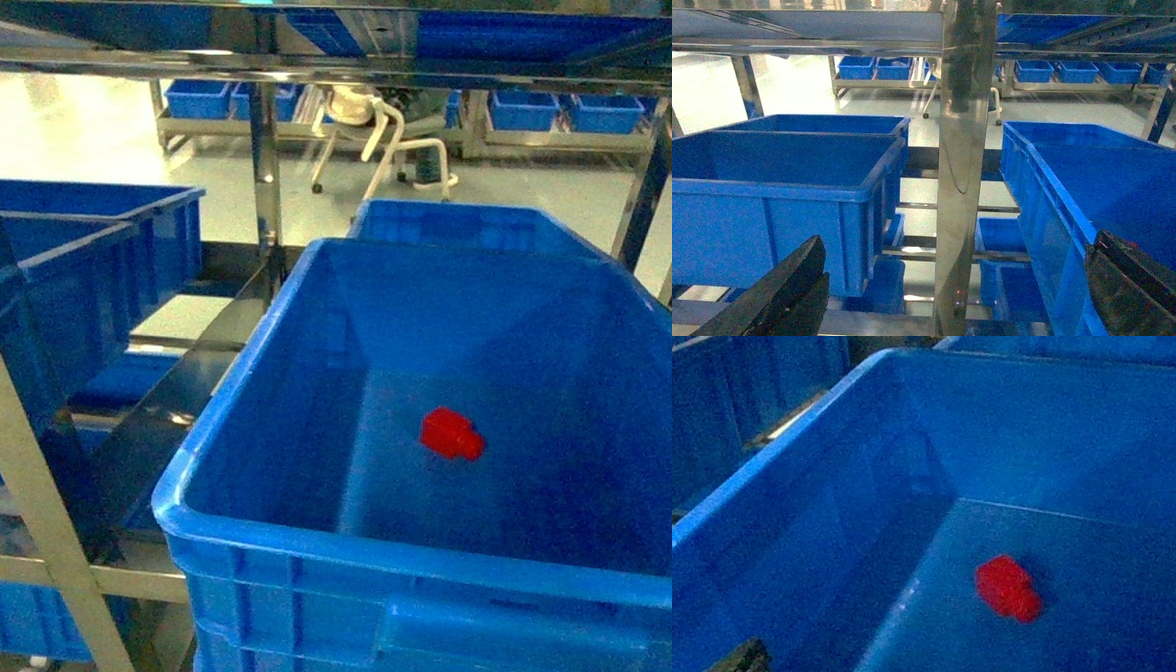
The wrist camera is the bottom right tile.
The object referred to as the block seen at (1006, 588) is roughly 0.064 m long.
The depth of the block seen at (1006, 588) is 0.473 m.
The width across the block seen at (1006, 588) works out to 0.044 m.
